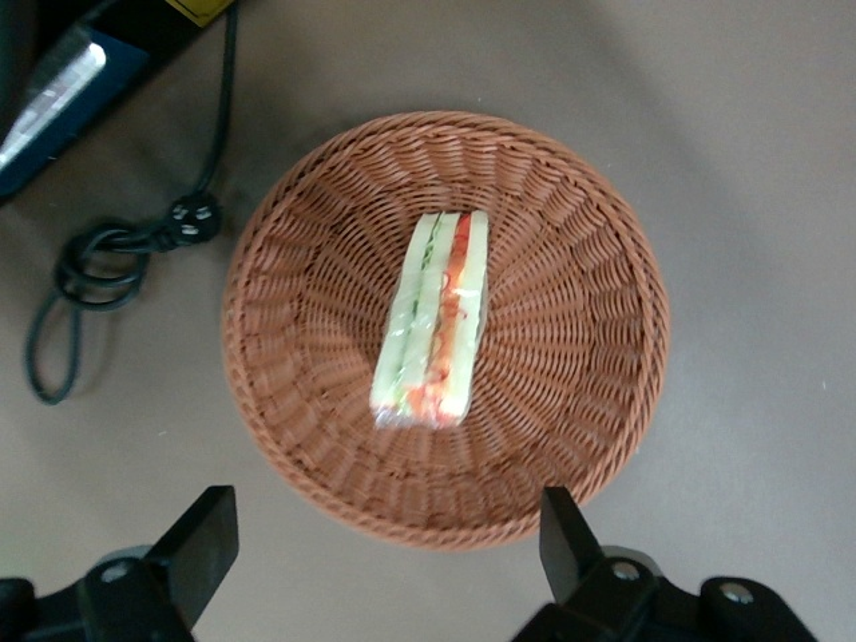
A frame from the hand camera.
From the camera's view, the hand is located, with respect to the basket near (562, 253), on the left.
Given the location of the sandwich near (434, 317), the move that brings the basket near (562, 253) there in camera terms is 9.0 cm to the left, 4.6 cm down and 7.1 cm back.
